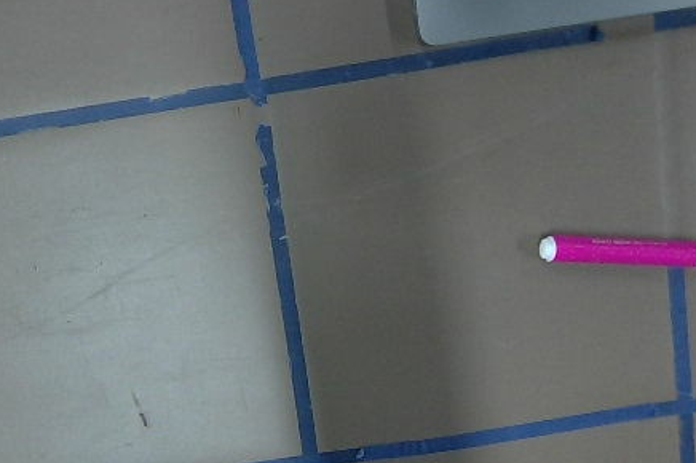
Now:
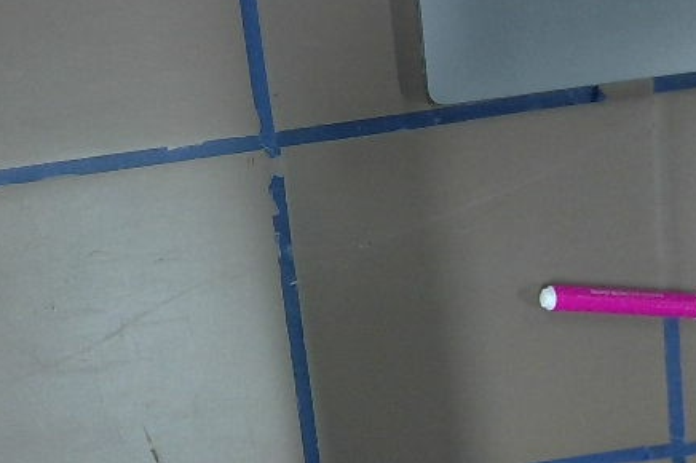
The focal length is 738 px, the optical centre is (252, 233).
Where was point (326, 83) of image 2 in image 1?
[313, 27]
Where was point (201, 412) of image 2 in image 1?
[191, 374]
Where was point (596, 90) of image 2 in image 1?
[594, 28]
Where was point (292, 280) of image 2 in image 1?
[282, 234]
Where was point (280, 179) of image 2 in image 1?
[267, 129]
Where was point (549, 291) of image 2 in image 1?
[549, 241]
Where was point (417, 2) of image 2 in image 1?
out of view
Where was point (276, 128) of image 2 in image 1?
[262, 75]
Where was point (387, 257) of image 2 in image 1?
[379, 209]
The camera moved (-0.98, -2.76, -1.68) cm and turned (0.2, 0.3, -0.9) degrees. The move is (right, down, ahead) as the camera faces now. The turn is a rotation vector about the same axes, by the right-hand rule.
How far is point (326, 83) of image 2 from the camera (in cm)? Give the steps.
In image 1: (313, 27)
Lens distortion: small
Corrected for the turn = (313, 27) rotated by (-0.2, -0.3, 0.9) degrees = (312, 31)
Parallax in y = 31 − 83 = -52 px
Pixels from centre = 31 − 233 = -202 px
Depth = (focal length × move down − pixels from centre × move ahead) / parallax = (738 × (-2.76) − (-202) × (-1.68)) / (-52) = (-2036.88 − 339.36) / (-52) = -2376.24 / (-52) = 45.7 cm
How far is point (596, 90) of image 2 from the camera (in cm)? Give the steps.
In image 1: (594, 28)
Lens distortion: small
Corrected for the turn = (594, 28) rotated by (-0.2, -0.3, 0.9) degrees = (592, 37)
Parallax in y = 37 − 90 = -53 px
Pixels from centre = 37 − 233 = -196 px
Depth = (focal length × move down − pixels from centre × move ahead) / parallax = (738 × (-2.76) − (-196) × (-1.68)) / (-53) = (-2036.88 − 329.28) / (-53) = -2366.16 / (-53) = 44.6 cm
